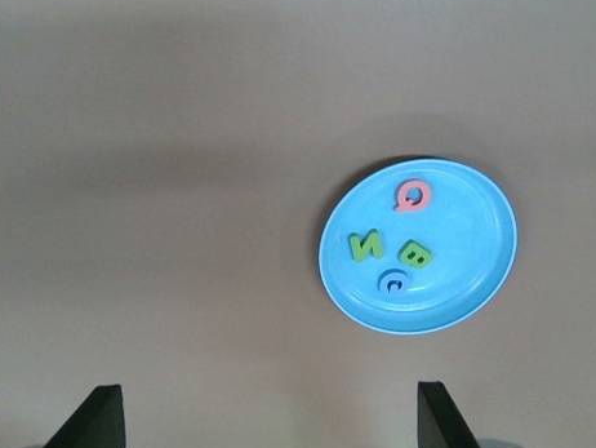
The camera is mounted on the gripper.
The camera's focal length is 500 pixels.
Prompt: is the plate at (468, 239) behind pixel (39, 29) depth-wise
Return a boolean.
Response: True

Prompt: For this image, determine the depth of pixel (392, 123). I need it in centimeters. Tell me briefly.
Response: The camera is separated from pixel (392, 123) by 46.4 centimeters.

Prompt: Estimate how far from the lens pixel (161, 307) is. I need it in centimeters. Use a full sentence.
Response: In this image, the depth of pixel (161, 307) is roughly 54.8 centimeters.

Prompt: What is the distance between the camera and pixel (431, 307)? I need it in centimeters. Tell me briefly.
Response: Looking through the camera, pixel (431, 307) is about 54.9 centimeters away.

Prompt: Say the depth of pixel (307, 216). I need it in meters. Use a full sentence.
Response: Seen from the camera, pixel (307, 216) lies at a depth of 0.504 meters.

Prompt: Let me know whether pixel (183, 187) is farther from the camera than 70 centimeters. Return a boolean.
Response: False

